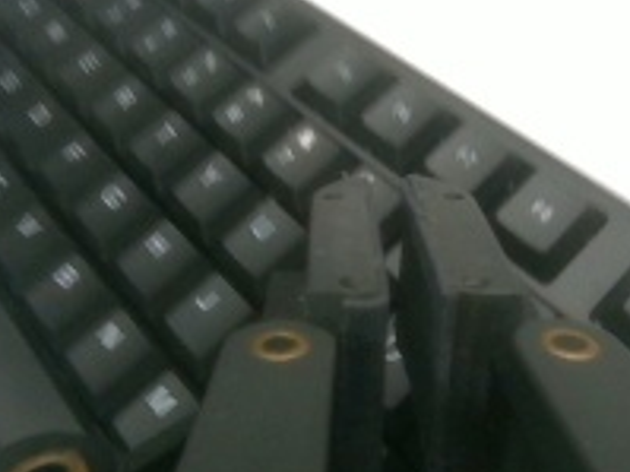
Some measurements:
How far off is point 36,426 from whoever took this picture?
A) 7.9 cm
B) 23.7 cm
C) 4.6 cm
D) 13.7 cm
D)
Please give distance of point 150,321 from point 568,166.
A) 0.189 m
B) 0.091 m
B)
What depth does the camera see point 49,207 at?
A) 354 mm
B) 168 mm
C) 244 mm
B)
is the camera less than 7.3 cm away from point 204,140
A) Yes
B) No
B)
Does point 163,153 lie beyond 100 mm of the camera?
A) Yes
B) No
A)
